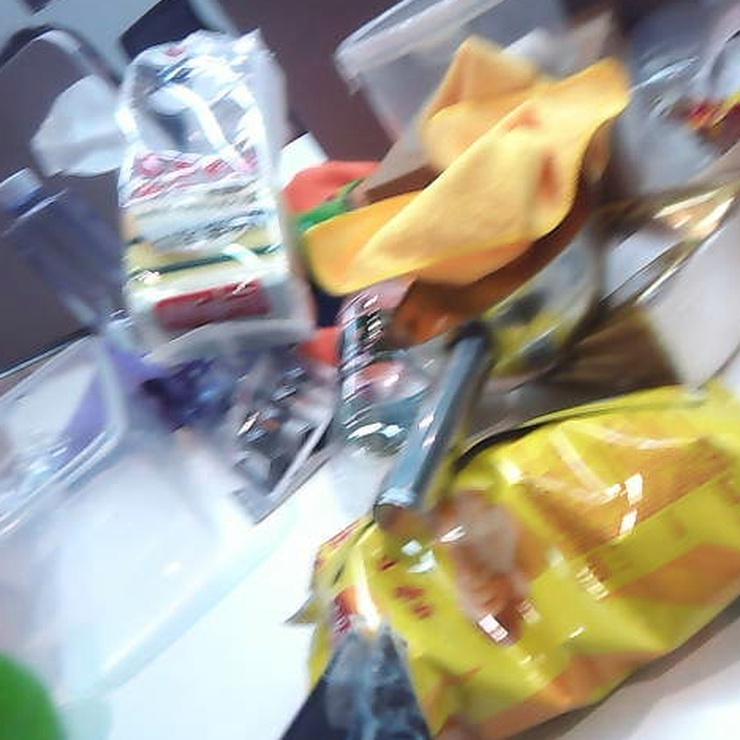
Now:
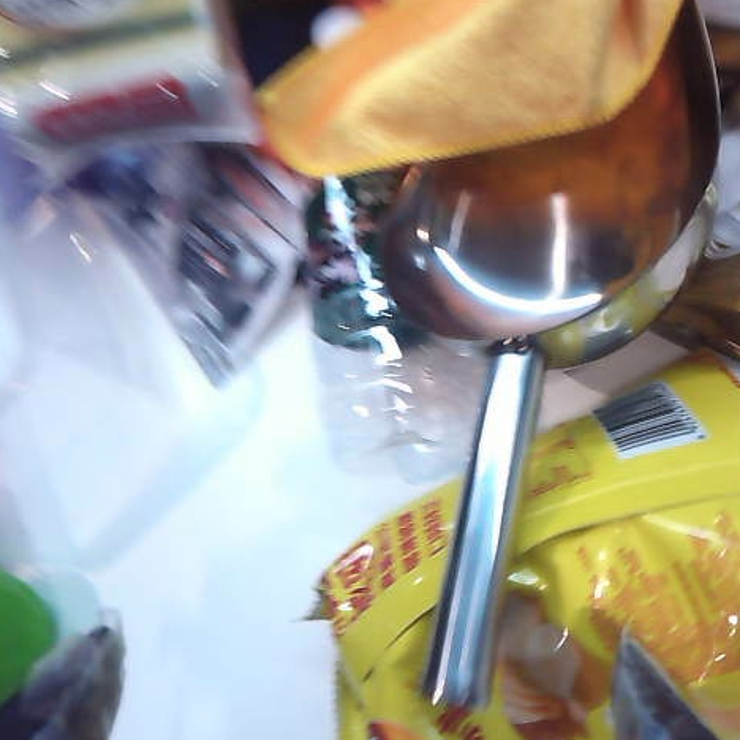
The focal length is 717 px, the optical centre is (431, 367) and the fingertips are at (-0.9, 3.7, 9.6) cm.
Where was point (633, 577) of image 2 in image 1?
[557, 462]
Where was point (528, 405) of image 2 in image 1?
[476, 368]
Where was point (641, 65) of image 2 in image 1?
[558, 206]
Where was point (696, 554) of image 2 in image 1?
[604, 438]
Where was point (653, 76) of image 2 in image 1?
[570, 215]
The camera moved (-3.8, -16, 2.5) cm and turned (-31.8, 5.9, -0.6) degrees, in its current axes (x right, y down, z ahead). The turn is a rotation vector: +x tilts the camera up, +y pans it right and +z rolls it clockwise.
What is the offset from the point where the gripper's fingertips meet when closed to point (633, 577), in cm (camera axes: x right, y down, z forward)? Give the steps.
In image 1: (557, 462)
Lens distortion: small
Corrected for the turn = (557, 462) rotated by (31.8, -5.9, 0.6) degrees = (489, 46)
Disparity in y = 46 - 577 = -531 px
Pixels from centre = 46 - 367 = -321 px
Depth = (focal length * move down - pixels from centre * move ahead) / disparity = (717 * (-16) - (-321) * 2.5) / (-531) = (-11472 - (-802.5)) / (-531) = -10669.5 / (-531) = 20.1 cm
Right of the camera = (x - centre x) * depth / focal length = (633 - 431) * 20.1 / 717 = 5.7 cm
Down from the camera = (y - centre y) * depth / focal length = (577 - 367) * 20.1 / 717 = 5.9 cm
From the fingertips = (right, down, depth) - fingertips = (5.7, 5.9, 20.1) - (-0.9, 3.7, 9.6) = (6.6, 2.2, 10.5) cm
Would the fingertips close on that exact spot? no
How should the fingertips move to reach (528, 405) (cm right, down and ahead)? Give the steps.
In image 1: (476, 368)
Lens distortion: small
Corrected for the turn = (476, 368) rotated by (31.8, -5.9, 0.6) degrees = (404, -76)
Disparity in y = -76 - 405 = -481 px
Pixels from centre = -76 - 367 = -443 px
Depth = (focal length * move down - pixels from centre * move ahead) / disparity = (717 * (-16) - (-443) * 2.5) / (-481) = (-11472 - (-1107.5)) / (-481) = -10364.5 / (-481) = 21.5 cm
Right of the camera = (x - centre x) * depth / focal length = (528 - 431) * 21.5 / 717 = 2.9 cm
Down from the camera = (y - centre y) * depth / focal length = (405 - 367) * 21.5 / 717 = 1.1 cm
From the fingertips = (right, down, depth) - fingertips = (2.9, 1.1, 21.5) - (-0.9, 3.7, 9.6) = (3.8, -2.6, 11.9) cm
Would the fingertips close on that exact spot? no
